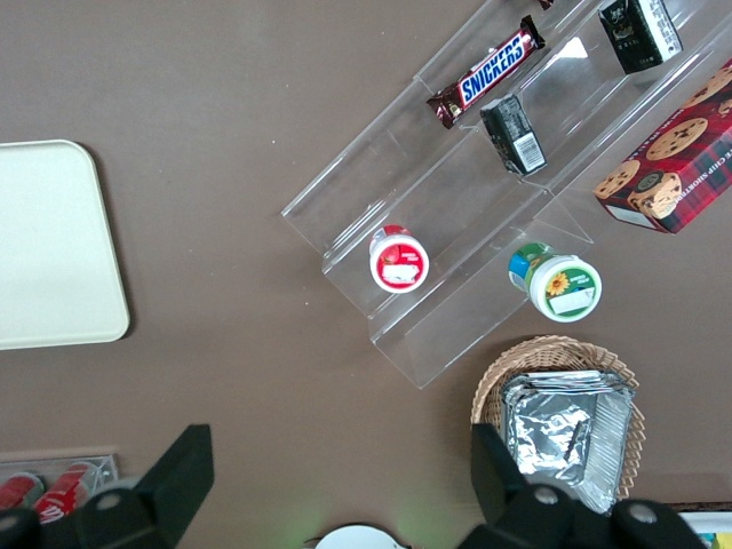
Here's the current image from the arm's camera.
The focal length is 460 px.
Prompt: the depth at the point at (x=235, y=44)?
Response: 0.515 m

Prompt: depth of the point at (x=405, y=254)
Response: 0.393 m

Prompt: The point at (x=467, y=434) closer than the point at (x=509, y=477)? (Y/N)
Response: N

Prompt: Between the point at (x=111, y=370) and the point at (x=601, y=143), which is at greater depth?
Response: the point at (x=111, y=370)

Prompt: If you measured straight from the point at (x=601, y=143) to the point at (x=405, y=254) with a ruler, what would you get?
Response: 0.318 m

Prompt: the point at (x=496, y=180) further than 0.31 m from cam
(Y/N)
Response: Y

